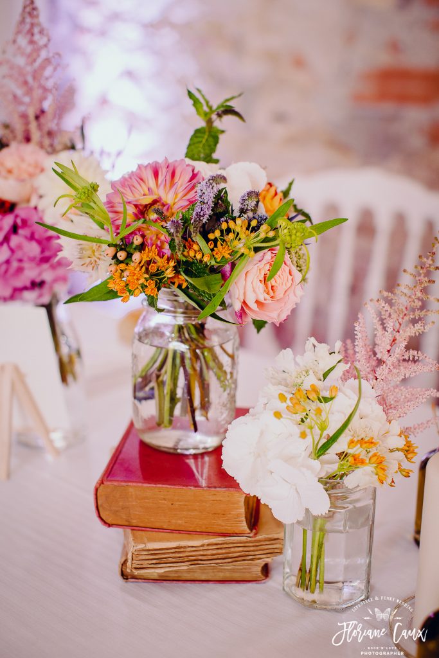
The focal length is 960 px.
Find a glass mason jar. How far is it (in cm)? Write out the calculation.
Location: (182, 376)
Endpoints: (174, 291), (188, 453)
Size in pixels = sqrt((188 - 174)**2 + (453 - 291)**2) = 163 px
Actual size ~ 13.5 cm
Distance = focal length * actual size / size in pixels = 960 * 13.5 / 163 = 79.5 cm
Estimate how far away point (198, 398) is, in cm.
79.3
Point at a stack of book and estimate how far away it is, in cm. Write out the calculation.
Location: (183, 516)
Endpoints: (101, 475), (270, 560)
Size in pixels = sqrt((270 - 101)**2 + (560 - 475)**2) = 189 px
Actual size ~ 14.6 cm
Distance = focal length * actual size / size in pixels = 960 * 14.6 / 189 = 74.2 cm
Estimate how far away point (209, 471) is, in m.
0.756
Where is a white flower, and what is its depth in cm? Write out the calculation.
Location: (275, 465)
Endpoints: (234, 420), (317, 513)
Size in pixels = sqrt((317 - 234)**2 + (513 - 420)**2) = 125 px
Actual size ~ 8.4 cm
Distance = focal length * actual size / size in pixels = 960 * 8.4 / 125 = 64.5 cm
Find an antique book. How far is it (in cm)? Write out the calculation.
Location: (172, 492)
Endpoints: (100, 477), (258, 509)
Size in pixels = sqrt((258 - 100)**2 + (509 - 477)**2) = 161 px
Actual size ~ 12.4 cm
Distance = focal length * actual size / size in pixels = 960 * 12.4 / 161 = 73.9 cm
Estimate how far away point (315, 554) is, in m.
0.698
